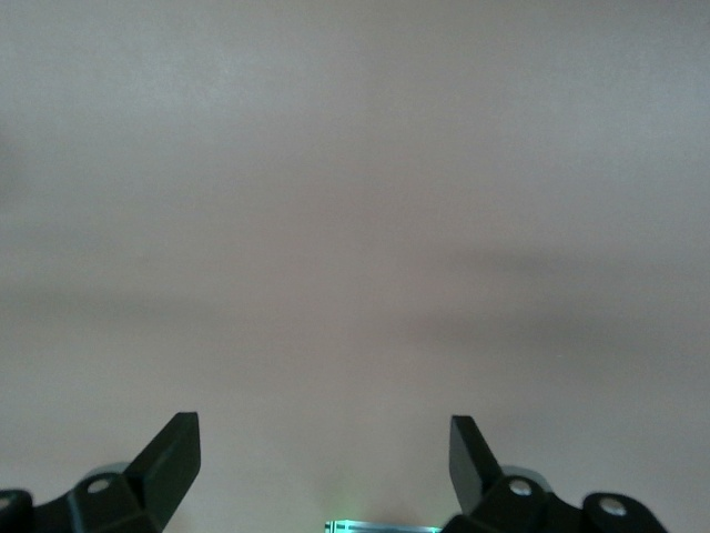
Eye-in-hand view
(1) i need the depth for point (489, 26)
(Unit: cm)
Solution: 45.9 centimetres
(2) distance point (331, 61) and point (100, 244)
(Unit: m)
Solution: 0.361 metres
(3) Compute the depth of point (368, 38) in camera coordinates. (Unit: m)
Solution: 0.465 metres
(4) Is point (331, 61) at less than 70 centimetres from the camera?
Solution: yes
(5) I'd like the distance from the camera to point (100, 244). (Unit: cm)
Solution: 53.6 centimetres
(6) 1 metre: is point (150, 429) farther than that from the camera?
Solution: no
